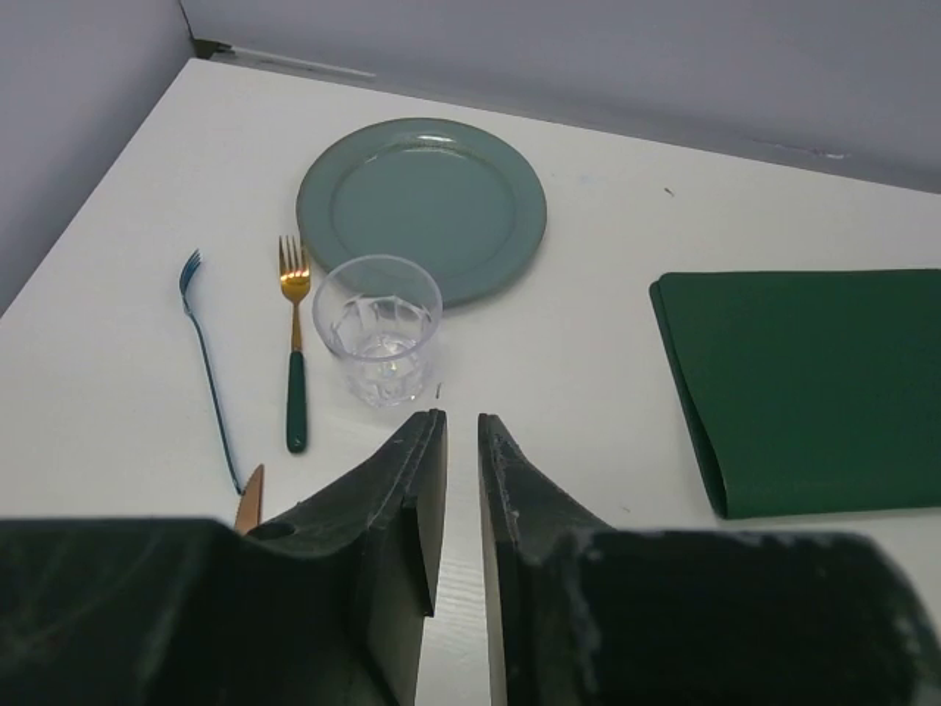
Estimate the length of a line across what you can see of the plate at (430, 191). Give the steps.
Physical span ≈ 22.2 cm
Edge pixels: (308, 172), (541, 239)
Apparent span = √((541 - 308)² + (239 - 172)²) = 242 px
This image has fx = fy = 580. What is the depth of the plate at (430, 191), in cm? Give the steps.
Depth = focal length · physical span / apparent span = 580 · 22.2 / 242 = 53.2 cm
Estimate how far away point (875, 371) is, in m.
0.472
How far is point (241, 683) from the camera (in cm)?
3.9
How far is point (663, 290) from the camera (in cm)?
49.9
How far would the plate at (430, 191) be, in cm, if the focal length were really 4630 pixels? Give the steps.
Depth = focal length · physical span / apparent span = 4630 · 22.2 / 242 = 424.7 cm
